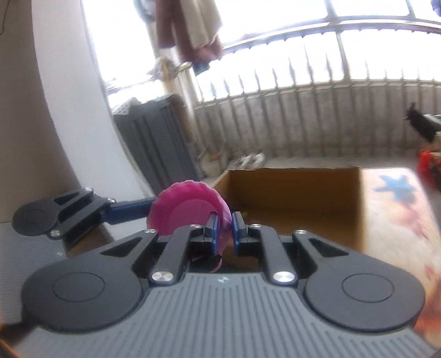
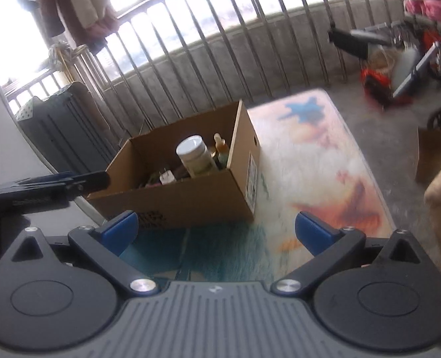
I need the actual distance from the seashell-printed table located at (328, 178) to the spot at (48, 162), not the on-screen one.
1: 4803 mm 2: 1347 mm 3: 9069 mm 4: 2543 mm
2
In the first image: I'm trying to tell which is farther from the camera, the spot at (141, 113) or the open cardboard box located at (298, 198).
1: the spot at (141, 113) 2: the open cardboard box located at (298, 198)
1
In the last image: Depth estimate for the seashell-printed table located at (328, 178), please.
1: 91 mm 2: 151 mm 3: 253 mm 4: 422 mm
4
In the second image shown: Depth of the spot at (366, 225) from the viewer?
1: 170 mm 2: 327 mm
2
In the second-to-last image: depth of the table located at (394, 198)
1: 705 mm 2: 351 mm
2
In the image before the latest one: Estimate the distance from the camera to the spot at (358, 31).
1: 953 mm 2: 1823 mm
1
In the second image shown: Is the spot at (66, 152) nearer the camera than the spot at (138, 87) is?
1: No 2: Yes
2
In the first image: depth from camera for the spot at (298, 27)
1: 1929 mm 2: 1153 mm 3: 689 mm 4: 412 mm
2
